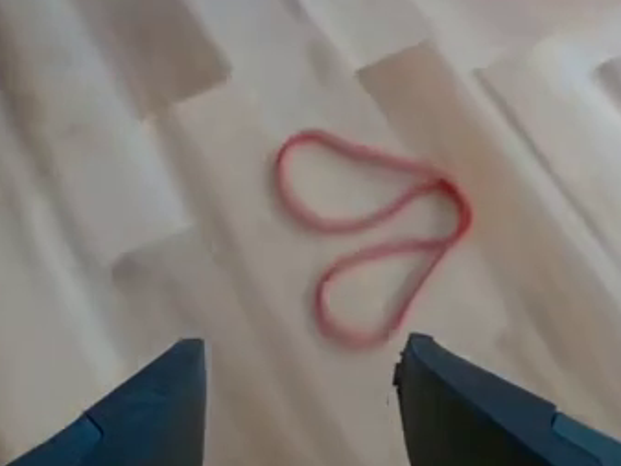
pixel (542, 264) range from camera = 23.0 cm
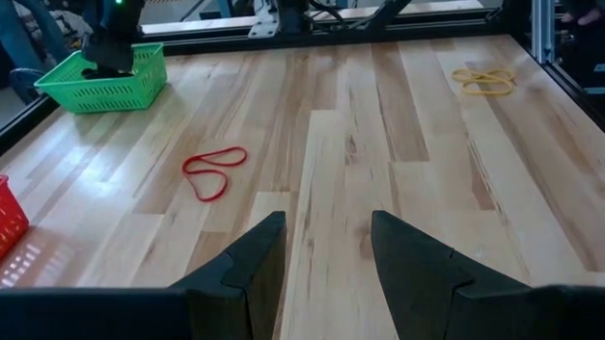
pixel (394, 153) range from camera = 33.6 cm
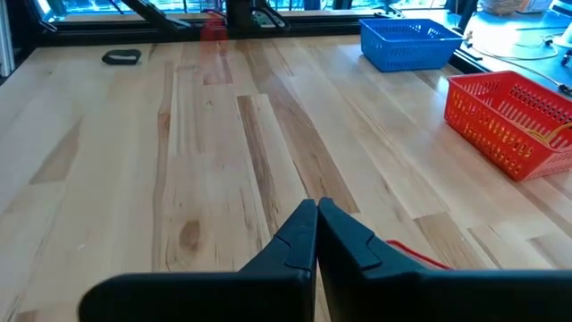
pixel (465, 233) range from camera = 26.1 cm
